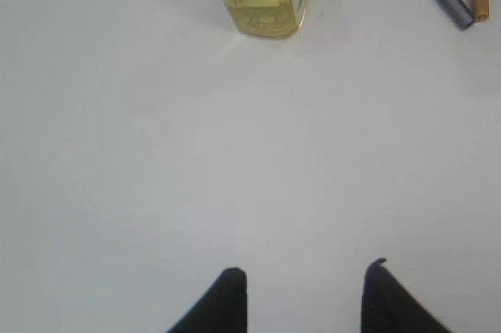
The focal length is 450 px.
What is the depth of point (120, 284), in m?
0.37
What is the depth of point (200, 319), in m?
0.09
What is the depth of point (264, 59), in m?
0.39
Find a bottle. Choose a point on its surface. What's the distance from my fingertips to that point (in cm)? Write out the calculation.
Where the fingertips would meet: pixel (303, 299), depth ≈ 12.0 cm
Bottle: pixel (262, 3), depth ≈ 34.9 cm
Forward = object depth − fingertip depth = 34.9 − 12.0 = 22.9 cm
Right of the fingertips ≈ -2.7 cm
Down from the fingertips ≈ -16.8 cm
Total distance = √(forward² + right² + down²) = √(22.9² + (-2.7)² + (-16.8)²) = 28.5 cm
